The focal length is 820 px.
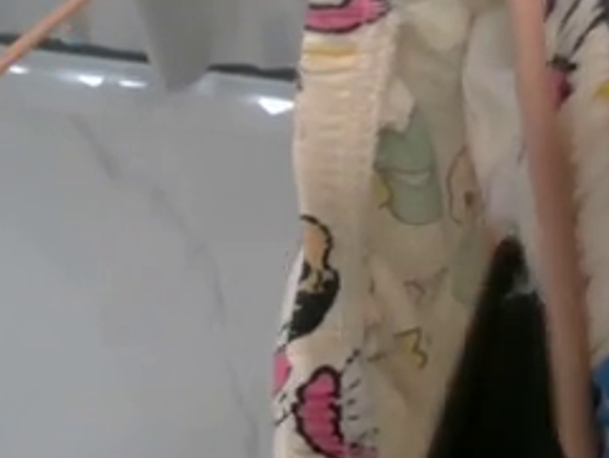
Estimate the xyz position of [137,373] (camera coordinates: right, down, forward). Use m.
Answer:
(-0.216, 0.194, 1.169)

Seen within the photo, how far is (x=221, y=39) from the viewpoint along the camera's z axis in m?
1.35

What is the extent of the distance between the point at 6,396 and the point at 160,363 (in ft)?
0.63

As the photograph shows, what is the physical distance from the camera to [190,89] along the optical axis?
54.77 inches

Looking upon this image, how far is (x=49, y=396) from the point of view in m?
1.16

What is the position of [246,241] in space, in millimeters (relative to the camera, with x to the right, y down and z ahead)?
(-79, 19, 1259)

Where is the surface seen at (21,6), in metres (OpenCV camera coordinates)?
(-0.411, -0.332, 1.379)

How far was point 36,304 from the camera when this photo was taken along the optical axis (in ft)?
4.02

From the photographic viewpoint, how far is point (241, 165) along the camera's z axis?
132.2cm

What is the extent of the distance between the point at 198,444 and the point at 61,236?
0.37 m

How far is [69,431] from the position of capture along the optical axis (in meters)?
1.14

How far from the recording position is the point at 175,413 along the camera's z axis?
1.14m

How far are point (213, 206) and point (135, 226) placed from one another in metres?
0.11

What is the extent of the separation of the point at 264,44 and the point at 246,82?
7.0 centimetres

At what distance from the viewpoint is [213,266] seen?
1.24m

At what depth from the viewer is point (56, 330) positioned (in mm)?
1207
